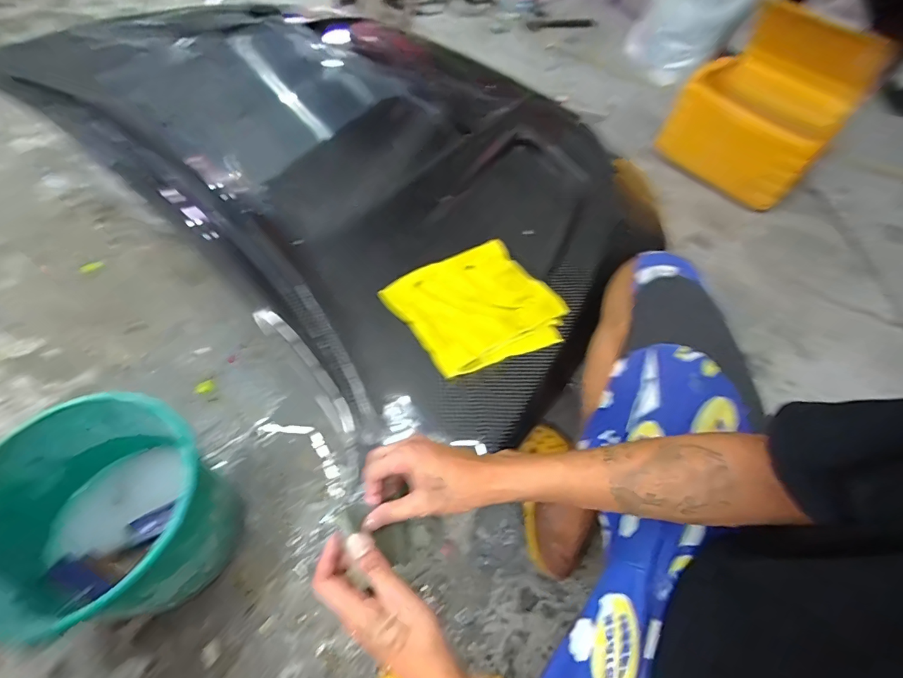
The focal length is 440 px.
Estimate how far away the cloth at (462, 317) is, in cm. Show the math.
Edges: (378, 293), (569, 310)
Actual span ~ 28.7 cm
Span in pixels = sqrt((569 - 378)**2 + (310 - 293)**2) = 192 px
Depth = focal length * actual span / span in pixels = 440 * 28.7 / 192 = 65.8 cm
